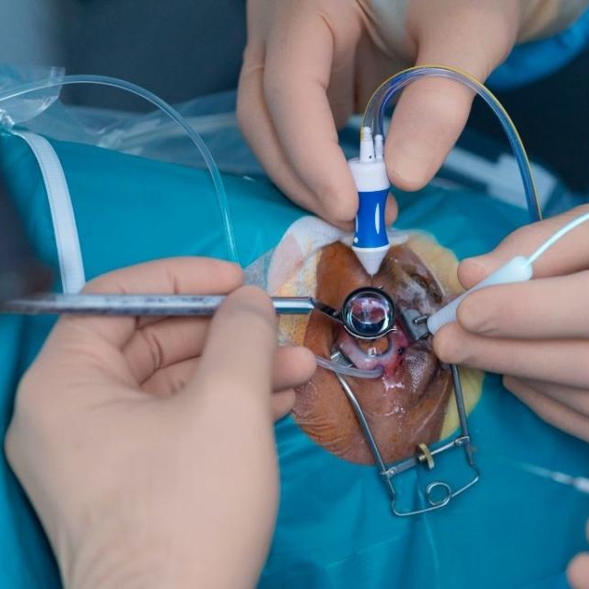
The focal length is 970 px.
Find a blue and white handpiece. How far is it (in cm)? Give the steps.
Pixel: (370, 203)
Edge pixels: (368, 127), (371, 275)
Size in pixels = sqrt((371 - 368)^2 + (275 - 127)^2) = 148 px
Real size ≈ 5.8 cm
Distance = focal length * real size / size in pixels = 970 * 5.8 / 148 = 38.0 cm
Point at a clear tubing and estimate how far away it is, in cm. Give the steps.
Pixel: (200, 148)
Edge pixels: (56, 78), (381, 370)
Size in pixels = sqrt((381 - 56)^2 + (370 - 78)^2) = 437 px
Real size ≈ 18.4 cm
Distance = focal length * real size / size in pixels = 970 * 18.4 / 437 = 40.8 cm
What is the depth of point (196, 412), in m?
0.303
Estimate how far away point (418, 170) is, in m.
0.392
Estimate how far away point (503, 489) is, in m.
0.403
